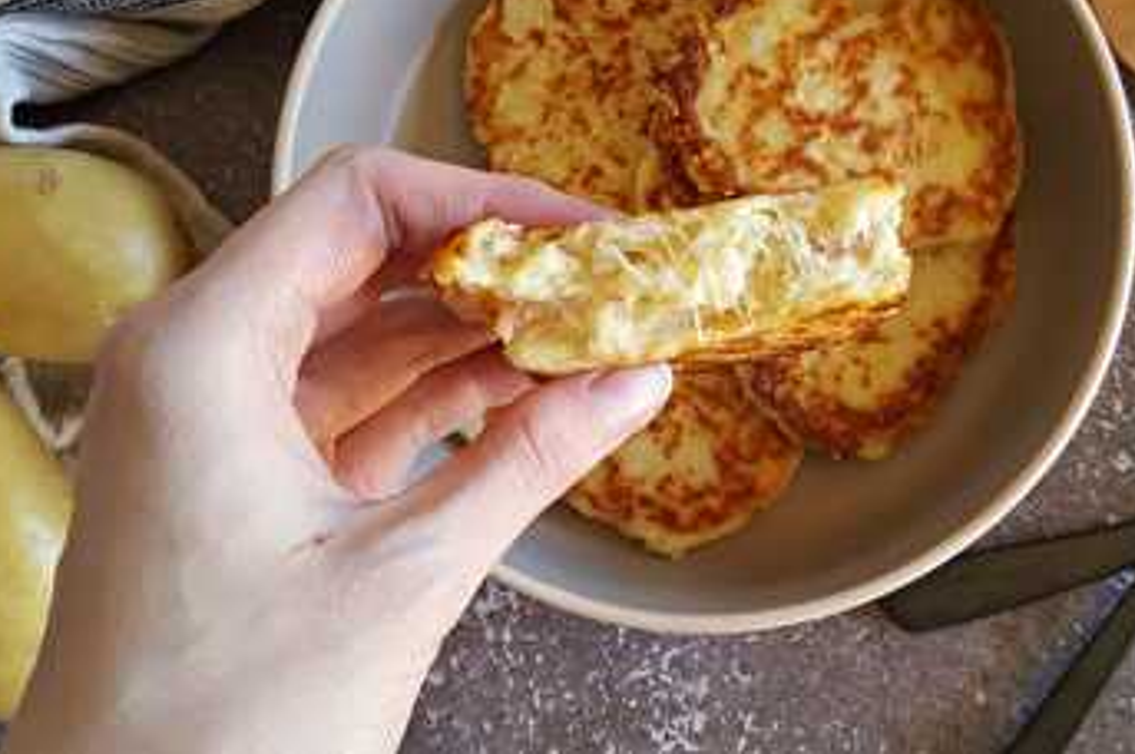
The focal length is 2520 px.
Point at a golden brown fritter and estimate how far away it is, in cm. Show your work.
Position in the image: (683, 279)
Edge pixels: (445, 299), (908, 259)
Apparent size = √((908 − 445)² + (299 − 259)²) = 465 px
Actual size ≈ 8.4 cm
Depth = focal length × actual size / apparent size = 2520 × 8.4 / 465 = 45.5 cm
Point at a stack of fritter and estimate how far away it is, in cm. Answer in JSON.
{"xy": [759, 107], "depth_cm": 58.2}
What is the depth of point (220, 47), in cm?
60.9
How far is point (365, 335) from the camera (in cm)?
53.7
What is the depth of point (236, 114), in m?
0.606
